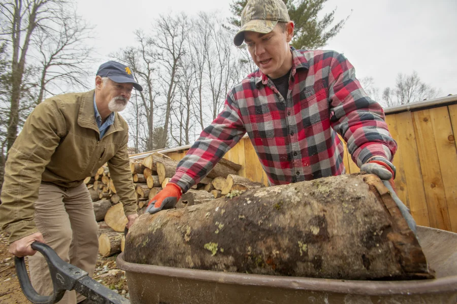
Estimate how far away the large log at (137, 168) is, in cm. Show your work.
Endpoints: (129, 167), (144, 167)
Actual size ≈ 26.7 cm
Apparent size = 144 - 129 = 15 px
Focal length ≈ 240 px
Depth = focal length × actual size / apparent size = 240 × 26.7 / 15 = 427.2 cm
